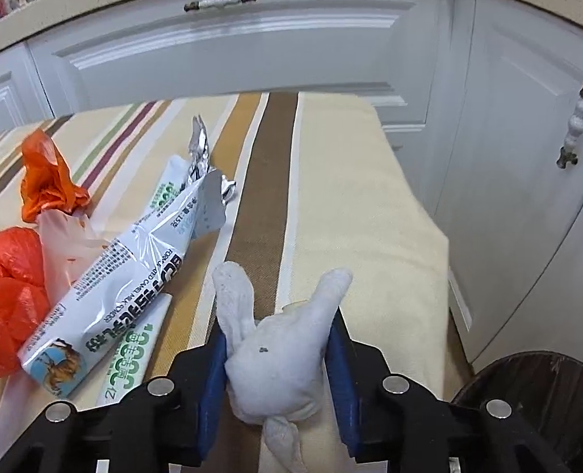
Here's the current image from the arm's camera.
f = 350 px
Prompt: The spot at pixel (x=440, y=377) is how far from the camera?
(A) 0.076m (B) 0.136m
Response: B

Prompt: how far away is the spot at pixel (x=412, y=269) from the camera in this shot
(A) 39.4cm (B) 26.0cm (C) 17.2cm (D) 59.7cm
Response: C

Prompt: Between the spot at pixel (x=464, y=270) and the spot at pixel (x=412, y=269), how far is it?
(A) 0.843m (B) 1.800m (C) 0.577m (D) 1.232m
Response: C

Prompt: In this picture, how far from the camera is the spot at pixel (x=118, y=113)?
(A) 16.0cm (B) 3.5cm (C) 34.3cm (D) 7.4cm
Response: C

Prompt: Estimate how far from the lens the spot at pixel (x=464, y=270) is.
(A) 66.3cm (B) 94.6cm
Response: A

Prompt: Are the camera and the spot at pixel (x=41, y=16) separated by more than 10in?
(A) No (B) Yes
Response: B

